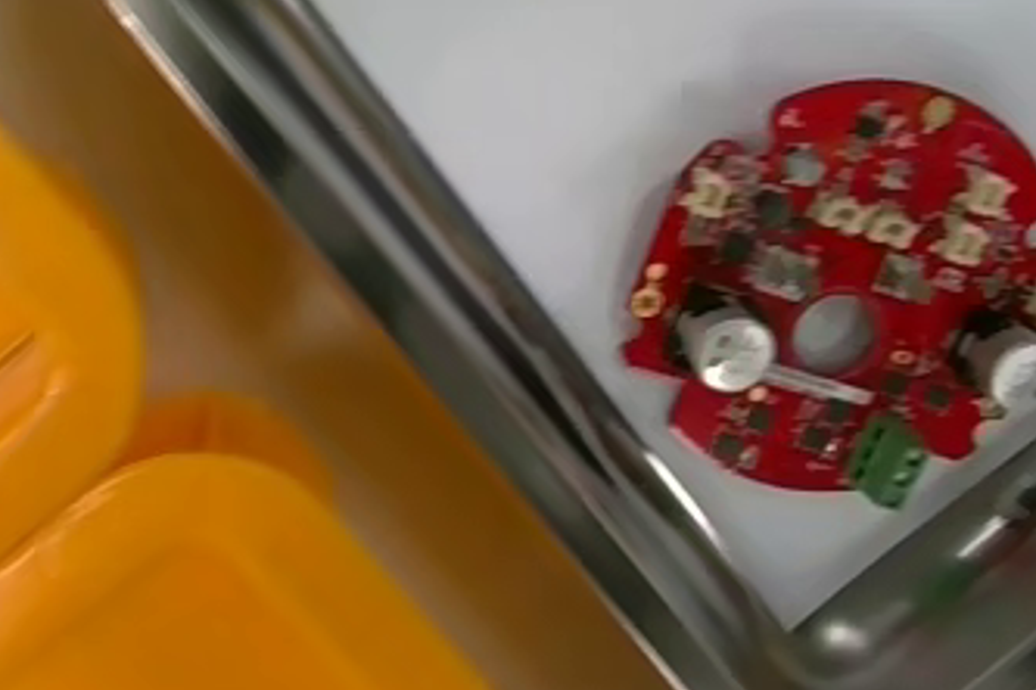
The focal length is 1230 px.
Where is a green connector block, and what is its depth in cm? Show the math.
Pixel: (885, 458)
Endpoints: (867, 495), (907, 424)
Apparent size = √((907 - 867)² + (495 - 424)²) = 81 px
True size ≈ 1.7 cm
Depth = focal length × true size / apparent size = 1230 × 1.7 / 81 = 25.8 cm
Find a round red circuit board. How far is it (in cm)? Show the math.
Pixel: (928, 222)
Endpoints: (718, 459), (980, 110)
Apparent size = √((980 - 718)² + (459 - 110)²) = 436 px
True size ≈ 8.9 cm
Depth = focal length × true size / apparent size = 1230 × 8.9 / 436 = 25.1 cm
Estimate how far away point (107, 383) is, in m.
0.183
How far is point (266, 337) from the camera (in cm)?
25.2
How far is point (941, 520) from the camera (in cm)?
27.6
